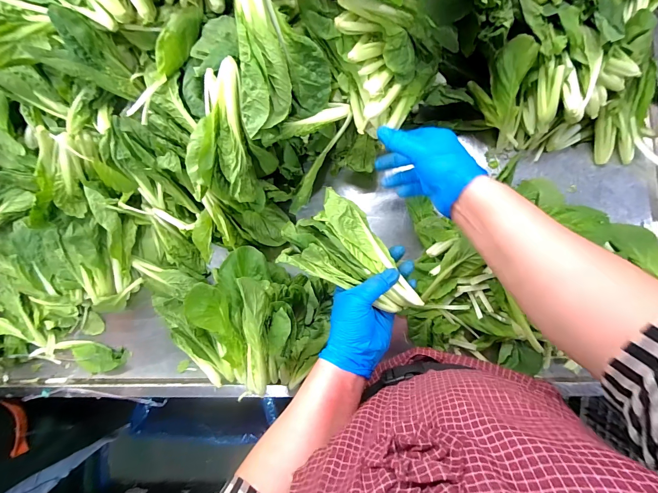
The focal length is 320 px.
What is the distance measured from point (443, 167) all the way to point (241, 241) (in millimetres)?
315

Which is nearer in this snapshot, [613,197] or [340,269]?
[340,269]

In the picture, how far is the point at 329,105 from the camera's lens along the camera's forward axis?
0.426m

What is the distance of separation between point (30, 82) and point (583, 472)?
2.444 feet

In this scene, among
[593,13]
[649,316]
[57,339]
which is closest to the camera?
[649,316]

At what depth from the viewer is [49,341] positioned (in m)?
0.583

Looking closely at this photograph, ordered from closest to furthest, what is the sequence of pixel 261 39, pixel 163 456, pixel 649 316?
pixel 649 316, pixel 261 39, pixel 163 456

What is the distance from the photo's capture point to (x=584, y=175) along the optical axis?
0.478 m

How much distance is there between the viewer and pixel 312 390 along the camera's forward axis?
1.118ft

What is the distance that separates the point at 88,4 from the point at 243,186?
27.7 centimetres

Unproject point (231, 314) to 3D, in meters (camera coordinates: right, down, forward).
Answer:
(-0.145, 0.101, 0.467)

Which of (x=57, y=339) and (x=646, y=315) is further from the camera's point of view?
(x=57, y=339)

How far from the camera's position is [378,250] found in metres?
0.375

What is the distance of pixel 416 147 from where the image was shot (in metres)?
0.349

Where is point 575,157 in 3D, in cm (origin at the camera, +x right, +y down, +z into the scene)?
(37.7, -13.7, 48.2)

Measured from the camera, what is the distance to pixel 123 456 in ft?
4.623

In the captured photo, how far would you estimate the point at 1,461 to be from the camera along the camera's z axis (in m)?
0.578

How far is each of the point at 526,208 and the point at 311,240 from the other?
0.723 feet

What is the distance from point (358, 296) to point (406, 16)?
12.57 inches

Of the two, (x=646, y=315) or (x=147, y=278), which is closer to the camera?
(x=646, y=315)

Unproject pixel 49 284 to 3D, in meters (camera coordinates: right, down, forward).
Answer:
(-0.483, 0.066, 0.545)

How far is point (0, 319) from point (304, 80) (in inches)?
27.66

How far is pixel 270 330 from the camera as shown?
0.432m
